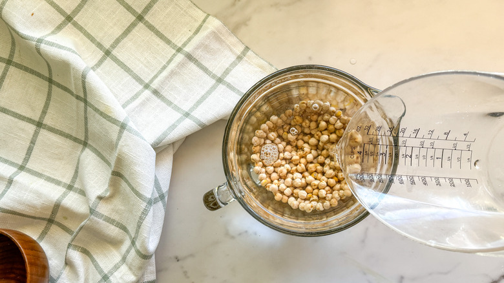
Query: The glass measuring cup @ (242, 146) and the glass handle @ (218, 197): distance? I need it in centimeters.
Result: 5.9
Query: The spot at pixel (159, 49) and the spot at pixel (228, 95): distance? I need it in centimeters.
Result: 8.1
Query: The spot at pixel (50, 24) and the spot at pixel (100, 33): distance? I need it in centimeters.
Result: 4.7
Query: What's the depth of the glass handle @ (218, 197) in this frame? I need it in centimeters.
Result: 55.8
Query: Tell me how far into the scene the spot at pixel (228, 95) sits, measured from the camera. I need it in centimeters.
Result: 59.8
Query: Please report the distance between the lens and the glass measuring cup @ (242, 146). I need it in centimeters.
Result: 59.0
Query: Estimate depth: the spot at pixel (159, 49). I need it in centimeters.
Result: 60.2
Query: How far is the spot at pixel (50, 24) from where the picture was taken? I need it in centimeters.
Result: 59.7
